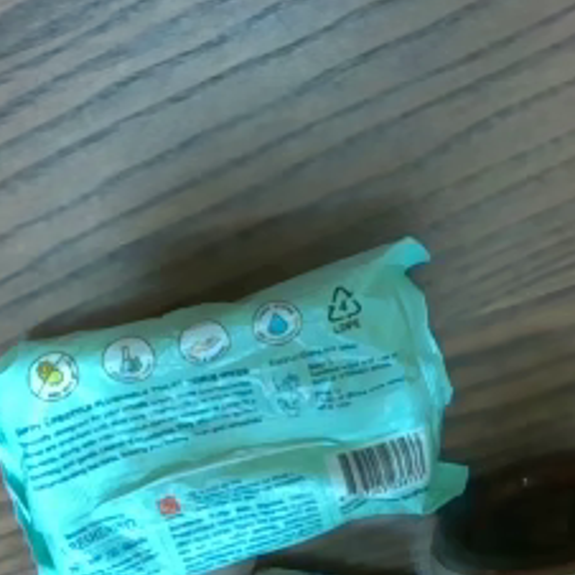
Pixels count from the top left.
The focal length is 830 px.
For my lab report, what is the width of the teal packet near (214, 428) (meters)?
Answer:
0.071 m
